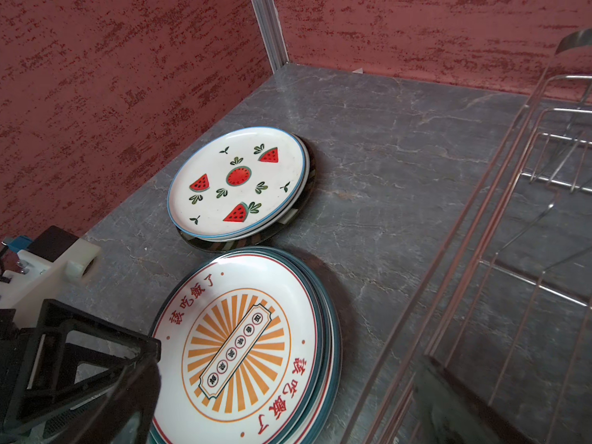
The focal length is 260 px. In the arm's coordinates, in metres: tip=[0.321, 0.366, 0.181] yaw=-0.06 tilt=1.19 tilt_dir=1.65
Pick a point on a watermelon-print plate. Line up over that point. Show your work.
Watermelon-print plate: at (237, 182)
Where the gripper would land: (343, 423)
Error right in the image ≈ -0.108 m
Error up in the image ≈ 0.271 m
Image right, in the arm's axes = (cos(yaw), sin(yaw)) = (cos(-0.06), sin(-0.06)) = (0.998, -0.060)
Image up, in the arm's axes = (-sin(yaw), cos(yaw)) = (0.060, 0.998)
Move = error right × image right + error up × image up = -0.108 × (0.998, -0.060) + 0.271 × (0.060, 0.998) = (-0.092, 0.277) m
New position = tip + move = (0.321, 0.366) + (-0.092, 0.277) = (0.229, 0.643) m
Length of the move = √((-0.092)² + 0.277²) = 0.292 m
Lined up already (within 0.02 m)? 0.292 ≥ 0.02, so no
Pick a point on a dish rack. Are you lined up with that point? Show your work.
Dish rack: at (531, 310)
Where the gripper would land: (343, 423)
Error right in the image ≈ 0.167 m
Error up in the image ≈ 0.067 m
Image right, in the arm's axes = (cos(yaw), sin(yaw)) = (cos(-0.06), sin(-0.06)) = (0.998, -0.060)
Image up, in the arm's axes = (-sin(yaw), cos(yaw)) = (0.060, 0.998)
Move = error right × image right + error up × image up = 0.167 × (0.998, -0.060) + 0.067 × (0.060, 0.998) = (0.171, 0.057) m
New position = tip + move = (0.321, 0.366) + (0.171, 0.057) = (0.492, 0.423) m
Length of the move = √(0.171² + 0.057²) = 0.180 m
Lined up (within 0.02 m)? 0.180 ≥ 0.02, so no
